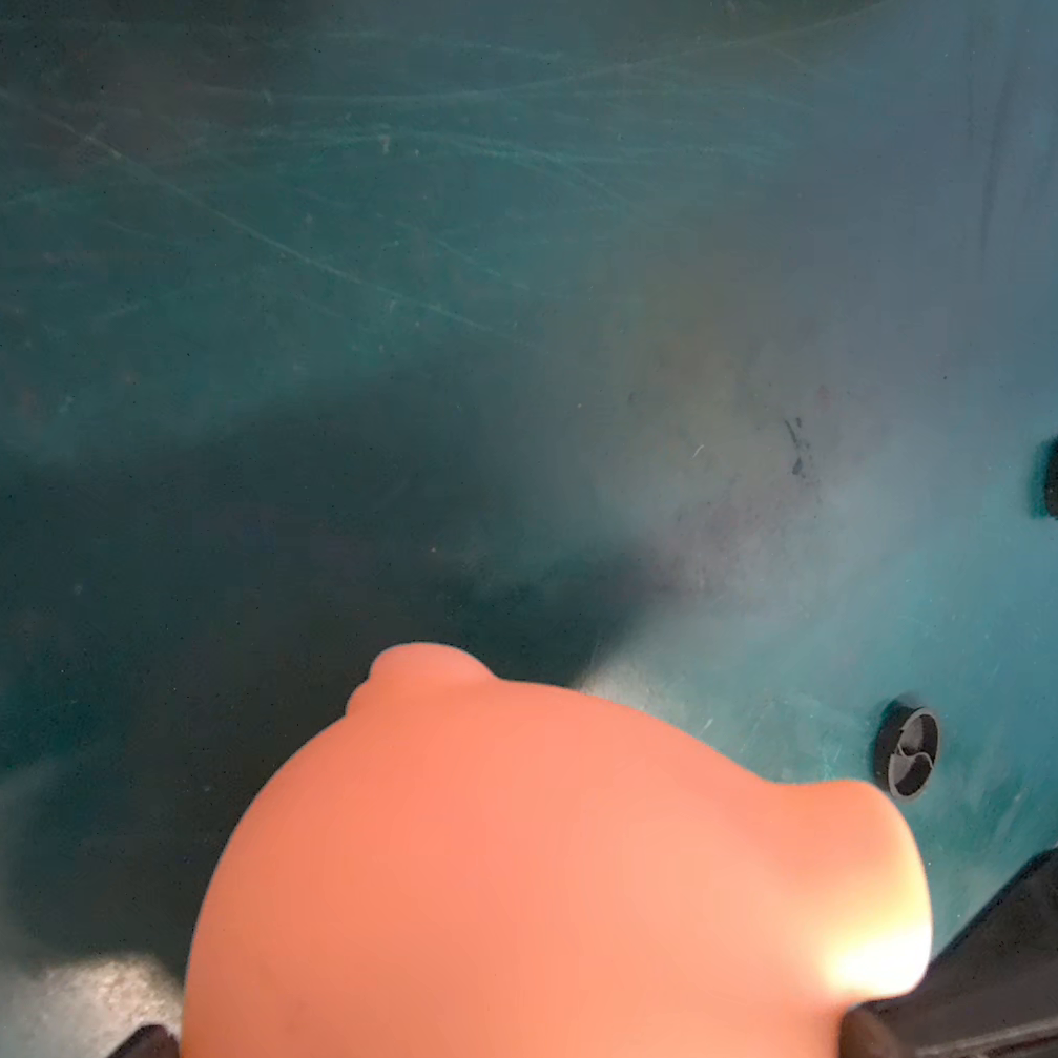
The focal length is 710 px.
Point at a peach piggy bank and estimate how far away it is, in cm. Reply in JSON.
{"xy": [543, 942], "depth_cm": 8.2}
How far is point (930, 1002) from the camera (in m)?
0.121
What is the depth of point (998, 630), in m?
0.301
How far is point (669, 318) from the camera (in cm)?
17.6
